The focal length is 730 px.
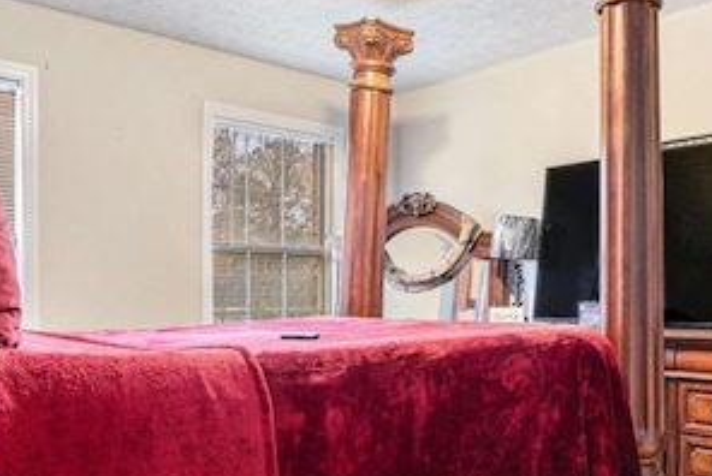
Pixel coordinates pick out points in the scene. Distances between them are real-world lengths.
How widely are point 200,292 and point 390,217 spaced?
1229 mm

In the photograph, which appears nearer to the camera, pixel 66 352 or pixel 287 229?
pixel 66 352

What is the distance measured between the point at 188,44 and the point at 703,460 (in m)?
3.63

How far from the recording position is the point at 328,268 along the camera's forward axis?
520 cm

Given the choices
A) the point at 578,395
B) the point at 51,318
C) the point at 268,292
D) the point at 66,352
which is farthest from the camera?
the point at 268,292

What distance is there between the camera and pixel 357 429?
1.58m

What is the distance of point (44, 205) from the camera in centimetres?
416

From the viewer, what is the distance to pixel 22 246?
4.07 meters

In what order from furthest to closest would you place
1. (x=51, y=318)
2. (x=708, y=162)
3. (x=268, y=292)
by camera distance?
(x=268, y=292) > (x=51, y=318) > (x=708, y=162)

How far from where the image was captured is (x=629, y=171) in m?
2.11

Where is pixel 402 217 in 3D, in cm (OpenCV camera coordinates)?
(29, -11, 421)

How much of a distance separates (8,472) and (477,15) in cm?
327

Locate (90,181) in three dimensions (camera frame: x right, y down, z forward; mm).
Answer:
(-1337, -271, 4293)

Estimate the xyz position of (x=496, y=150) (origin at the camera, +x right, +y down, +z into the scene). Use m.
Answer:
(0.90, -0.55, 4.58)

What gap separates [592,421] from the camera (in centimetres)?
201

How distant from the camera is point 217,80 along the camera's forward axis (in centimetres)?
477

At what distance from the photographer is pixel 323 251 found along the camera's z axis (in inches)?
205

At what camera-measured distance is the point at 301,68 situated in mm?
5040

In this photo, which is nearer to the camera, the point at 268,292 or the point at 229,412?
the point at 229,412

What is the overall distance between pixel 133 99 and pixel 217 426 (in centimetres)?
342

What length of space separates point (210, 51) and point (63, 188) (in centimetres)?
119

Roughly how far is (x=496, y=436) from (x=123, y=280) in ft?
9.79

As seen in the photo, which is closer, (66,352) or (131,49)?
(66,352)
